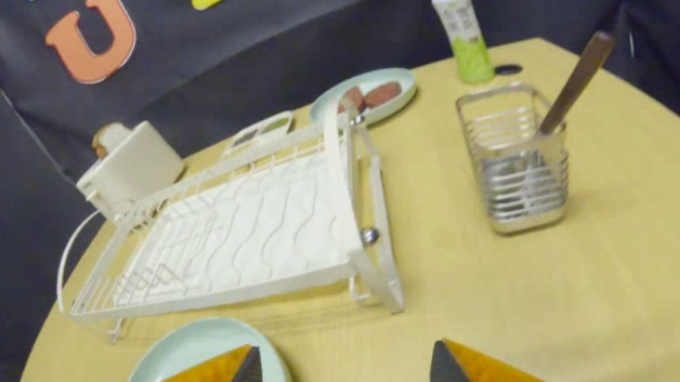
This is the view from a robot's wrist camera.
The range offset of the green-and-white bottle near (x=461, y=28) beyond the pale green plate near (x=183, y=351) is 0.135 meters.
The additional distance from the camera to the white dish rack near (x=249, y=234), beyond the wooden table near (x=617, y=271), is 0.235 meters.
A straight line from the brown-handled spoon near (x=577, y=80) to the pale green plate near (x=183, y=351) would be 0.429 meters long.
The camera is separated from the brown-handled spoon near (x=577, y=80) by 0.168 meters.
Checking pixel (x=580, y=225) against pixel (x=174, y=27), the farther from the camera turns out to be pixel (x=174, y=27).
